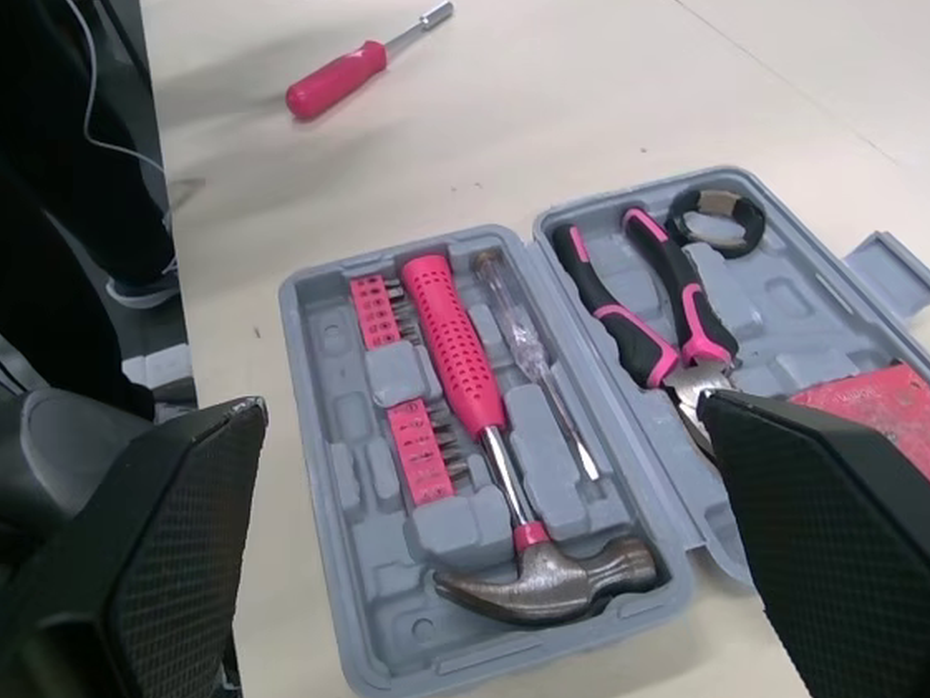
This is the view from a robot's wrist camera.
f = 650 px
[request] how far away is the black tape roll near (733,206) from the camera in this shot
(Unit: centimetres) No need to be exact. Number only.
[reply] 33
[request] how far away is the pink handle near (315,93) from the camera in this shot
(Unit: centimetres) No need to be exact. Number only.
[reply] 43
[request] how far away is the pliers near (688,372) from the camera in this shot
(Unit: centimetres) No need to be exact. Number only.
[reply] 27
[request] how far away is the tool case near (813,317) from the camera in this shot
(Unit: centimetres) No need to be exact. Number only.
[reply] 28
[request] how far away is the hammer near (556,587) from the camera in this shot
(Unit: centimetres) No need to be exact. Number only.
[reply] 22
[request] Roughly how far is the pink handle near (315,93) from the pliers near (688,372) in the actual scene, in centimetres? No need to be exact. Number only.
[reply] 30
